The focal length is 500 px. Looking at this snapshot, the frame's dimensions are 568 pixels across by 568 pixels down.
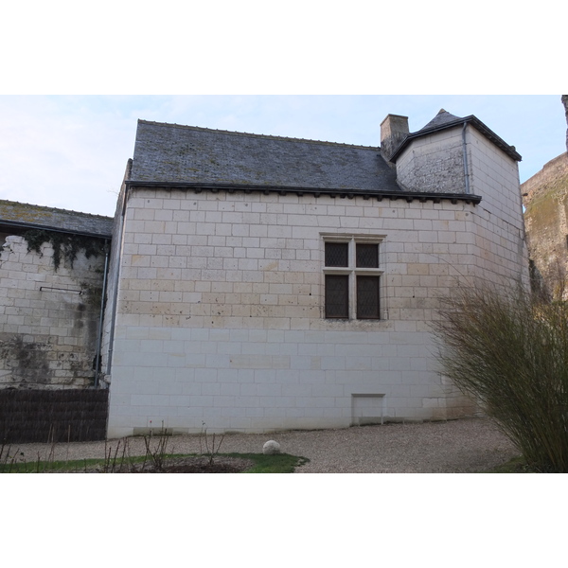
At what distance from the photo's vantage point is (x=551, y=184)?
26766 millimetres

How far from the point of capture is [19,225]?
12500 mm

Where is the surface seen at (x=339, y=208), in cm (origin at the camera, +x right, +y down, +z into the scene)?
(113, -154, 1018)

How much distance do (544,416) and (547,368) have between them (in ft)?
1.58

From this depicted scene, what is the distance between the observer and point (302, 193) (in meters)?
10.1

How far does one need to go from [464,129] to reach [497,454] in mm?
7361

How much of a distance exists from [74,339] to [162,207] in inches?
190

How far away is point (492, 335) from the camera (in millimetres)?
5180

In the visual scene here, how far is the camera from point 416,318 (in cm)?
983

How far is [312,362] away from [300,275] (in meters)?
1.71

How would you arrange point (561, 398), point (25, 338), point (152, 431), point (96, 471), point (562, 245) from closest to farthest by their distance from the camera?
point (561, 398) < point (96, 471) < point (152, 431) < point (25, 338) < point (562, 245)

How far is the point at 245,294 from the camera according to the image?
31.6ft

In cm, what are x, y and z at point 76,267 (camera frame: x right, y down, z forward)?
(-545, -43, 1303)

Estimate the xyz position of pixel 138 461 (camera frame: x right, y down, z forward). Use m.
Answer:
(-1.99, 2.43, 6.80)

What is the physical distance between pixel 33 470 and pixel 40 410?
2.98 m

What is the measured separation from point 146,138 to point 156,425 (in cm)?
665

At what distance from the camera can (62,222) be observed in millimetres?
13523

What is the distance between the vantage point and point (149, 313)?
9.40 metres

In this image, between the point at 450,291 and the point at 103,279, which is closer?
the point at 450,291

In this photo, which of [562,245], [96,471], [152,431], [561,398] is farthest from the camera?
[562,245]

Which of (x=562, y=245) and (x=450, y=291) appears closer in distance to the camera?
(x=450, y=291)

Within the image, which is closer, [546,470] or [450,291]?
[546,470]

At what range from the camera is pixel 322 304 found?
32.1ft
